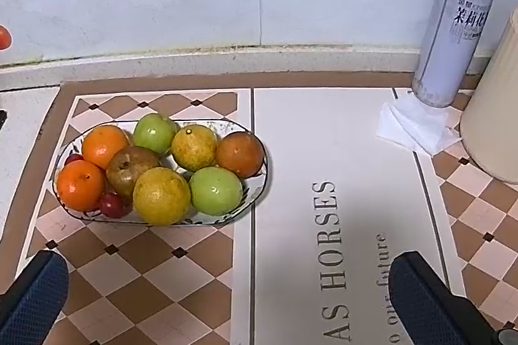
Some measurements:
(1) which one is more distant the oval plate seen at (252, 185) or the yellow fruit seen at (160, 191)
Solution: the oval plate
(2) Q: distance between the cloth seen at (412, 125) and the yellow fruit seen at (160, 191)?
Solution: 34.9 cm
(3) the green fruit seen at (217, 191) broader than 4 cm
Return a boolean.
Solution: true
